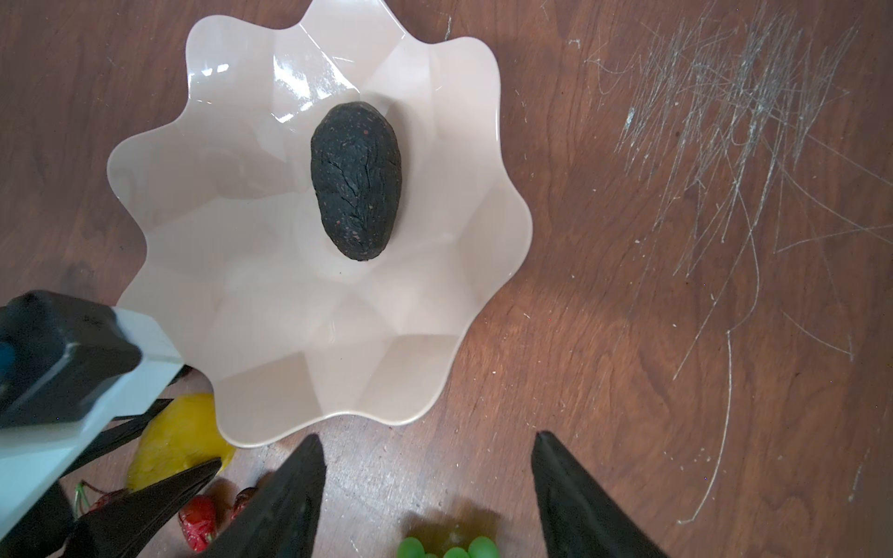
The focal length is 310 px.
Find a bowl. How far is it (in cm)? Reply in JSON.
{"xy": [314, 334], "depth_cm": 21.7}
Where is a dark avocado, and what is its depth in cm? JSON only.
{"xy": [355, 152], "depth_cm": 17.9}
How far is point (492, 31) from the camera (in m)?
0.24
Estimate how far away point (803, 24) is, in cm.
21.3
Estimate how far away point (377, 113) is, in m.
0.19
